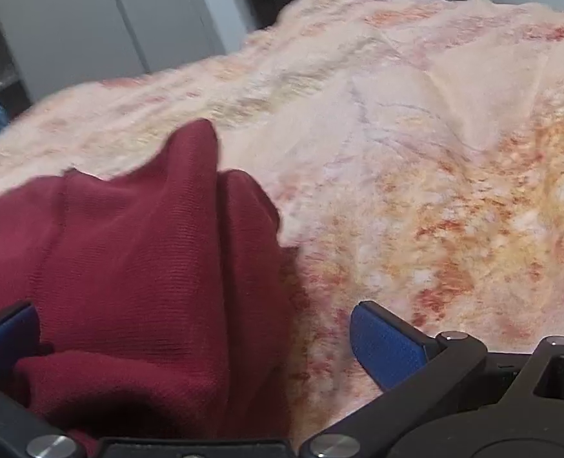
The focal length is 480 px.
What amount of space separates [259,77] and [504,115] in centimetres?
39.5

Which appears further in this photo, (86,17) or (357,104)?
(86,17)

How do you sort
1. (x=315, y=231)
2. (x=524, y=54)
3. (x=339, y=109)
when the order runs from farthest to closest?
(x=339, y=109), (x=524, y=54), (x=315, y=231)

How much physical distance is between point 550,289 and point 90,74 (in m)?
3.070

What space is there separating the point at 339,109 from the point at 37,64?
118.99 inches

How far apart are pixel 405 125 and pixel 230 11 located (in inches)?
106.97

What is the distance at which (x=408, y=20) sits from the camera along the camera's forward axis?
21.72 inches

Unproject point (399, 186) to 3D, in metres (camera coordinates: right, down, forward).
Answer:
(0.050, -0.017, 0.200)

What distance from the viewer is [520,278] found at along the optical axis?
0.449 ft

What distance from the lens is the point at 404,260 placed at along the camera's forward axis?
0.162m

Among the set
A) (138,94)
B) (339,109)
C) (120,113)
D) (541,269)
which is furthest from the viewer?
(138,94)

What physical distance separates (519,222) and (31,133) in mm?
1561

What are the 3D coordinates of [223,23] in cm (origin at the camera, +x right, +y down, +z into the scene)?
(-31.9, -121.7, 267.5)

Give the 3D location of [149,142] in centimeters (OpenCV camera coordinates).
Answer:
(-13.8, -9.0, 48.9)

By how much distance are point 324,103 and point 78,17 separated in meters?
2.838

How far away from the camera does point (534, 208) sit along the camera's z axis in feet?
0.529

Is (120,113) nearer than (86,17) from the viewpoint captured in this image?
Yes

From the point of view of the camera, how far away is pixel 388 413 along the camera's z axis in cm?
7.0

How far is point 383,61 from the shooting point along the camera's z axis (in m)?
0.386

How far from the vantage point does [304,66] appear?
0.506m

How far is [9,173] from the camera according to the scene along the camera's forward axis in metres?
0.801

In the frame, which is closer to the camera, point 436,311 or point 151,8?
point 436,311

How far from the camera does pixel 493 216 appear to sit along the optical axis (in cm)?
16.7
